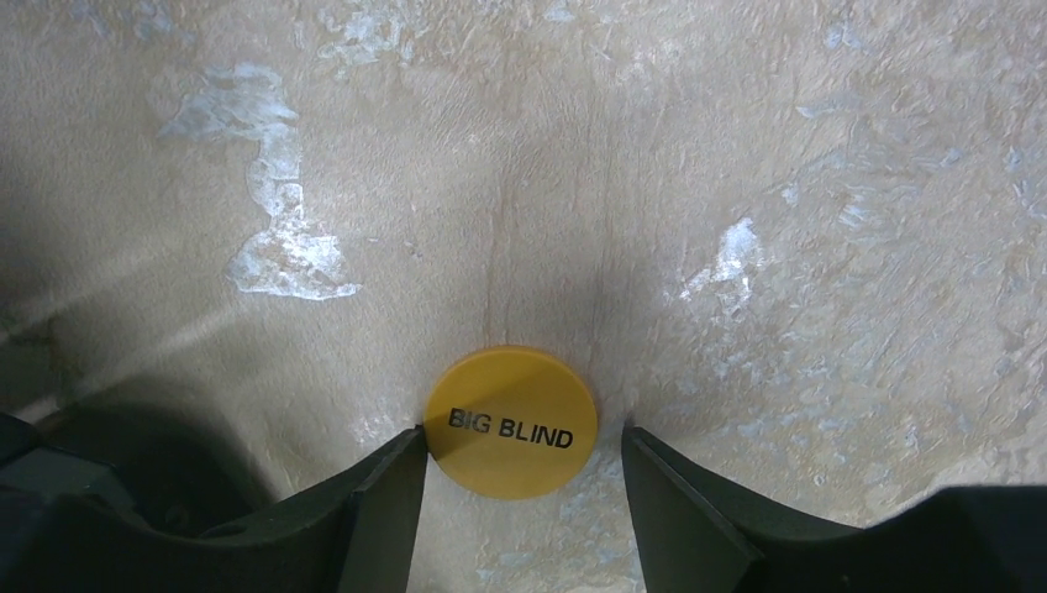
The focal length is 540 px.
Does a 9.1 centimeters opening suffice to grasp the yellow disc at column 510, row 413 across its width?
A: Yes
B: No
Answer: A
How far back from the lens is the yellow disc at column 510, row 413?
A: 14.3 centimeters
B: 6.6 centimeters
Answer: A
